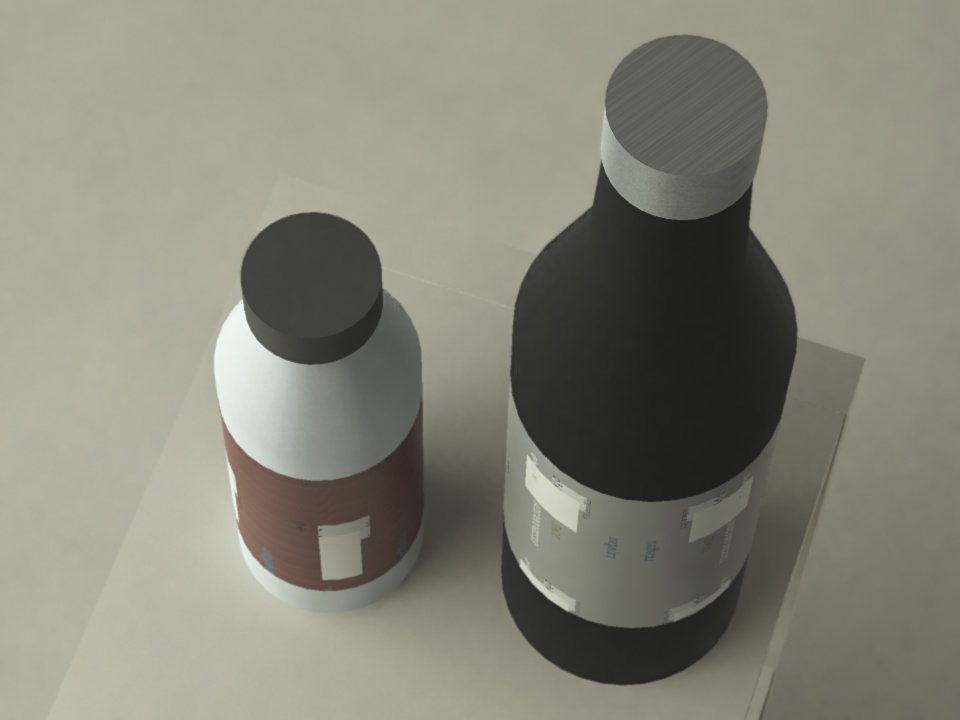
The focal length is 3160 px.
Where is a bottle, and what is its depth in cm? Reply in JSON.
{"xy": [648, 380], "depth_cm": 63.7}
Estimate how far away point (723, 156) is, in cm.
57.7
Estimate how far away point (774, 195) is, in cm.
128.6
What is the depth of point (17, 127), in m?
1.29
